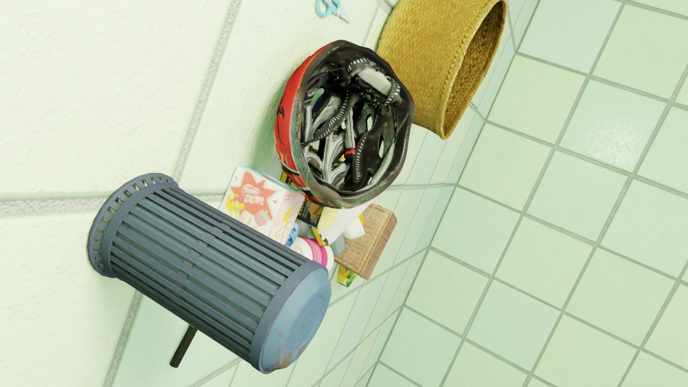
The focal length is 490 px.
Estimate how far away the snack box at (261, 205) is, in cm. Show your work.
Edges: (227, 188), (296, 220)
Real size across the line of sight ~ 11.7 cm
Size in the image = sqrt((296 - 227)**2 + (220 - 188)**2) = 76 px
Distance from the camera = focal length * real size / size in the image = 490 * 11.7 / 76 = 75.4 cm
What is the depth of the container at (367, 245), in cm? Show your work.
Edges: (384, 207), (350, 270)
Real size across the line of sight ~ 19.1 cm
Size in the image = sqrt((384 - 350)**2 + (270 - 207)**2) = 72 px
Distance from the camera = focal length * real size / size in the image = 490 * 19.1 / 72 = 130.0 cm
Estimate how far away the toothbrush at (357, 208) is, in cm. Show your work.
Edges: (352, 148), (356, 217)
Real size across the line of sight ~ 15.9 cm
Size in the image = sqrt((356 - 352)**2 + (217 - 148)**2) = 69 px
Distance from the camera = focal length * real size / size in the image = 490 * 15.9 / 69 = 112.9 cm
